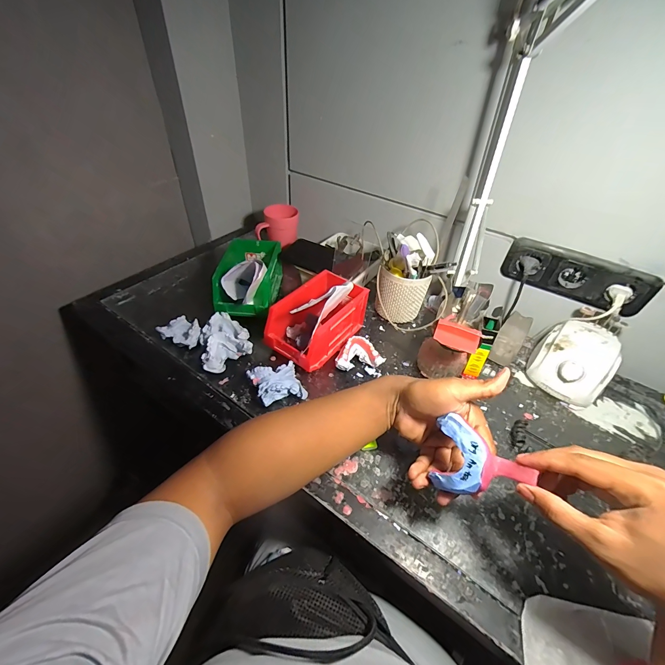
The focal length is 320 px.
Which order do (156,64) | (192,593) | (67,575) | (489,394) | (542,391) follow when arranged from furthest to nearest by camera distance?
(156,64), (542,391), (489,394), (192,593), (67,575)

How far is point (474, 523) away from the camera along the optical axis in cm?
37.8

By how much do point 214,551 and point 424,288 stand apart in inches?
19.16

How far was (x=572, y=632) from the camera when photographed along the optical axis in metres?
0.313

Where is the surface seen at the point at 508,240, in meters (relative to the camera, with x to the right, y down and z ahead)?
(0.320, -0.168, 0.575)

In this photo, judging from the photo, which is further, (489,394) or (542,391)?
(542,391)

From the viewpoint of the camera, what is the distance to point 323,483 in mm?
403

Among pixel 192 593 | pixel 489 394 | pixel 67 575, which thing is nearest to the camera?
pixel 67 575

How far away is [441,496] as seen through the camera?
330 mm

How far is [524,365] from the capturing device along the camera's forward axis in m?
0.564

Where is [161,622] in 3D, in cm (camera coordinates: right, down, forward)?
(-12.5, 21.2, 23.0)

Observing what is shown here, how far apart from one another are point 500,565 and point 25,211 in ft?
2.621

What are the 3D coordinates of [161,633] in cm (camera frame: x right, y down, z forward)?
(-12.4, 21.9, 22.9)

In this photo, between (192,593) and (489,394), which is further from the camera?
(489,394)

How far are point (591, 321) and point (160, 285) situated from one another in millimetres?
809

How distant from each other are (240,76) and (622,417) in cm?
96.6

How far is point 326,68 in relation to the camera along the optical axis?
65.5cm

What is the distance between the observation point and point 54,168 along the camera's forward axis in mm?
481

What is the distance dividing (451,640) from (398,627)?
77mm

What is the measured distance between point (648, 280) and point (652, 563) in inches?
17.44

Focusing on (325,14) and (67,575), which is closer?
(67,575)

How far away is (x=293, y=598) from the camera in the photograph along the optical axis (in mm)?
337

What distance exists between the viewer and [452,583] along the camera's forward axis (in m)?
0.338
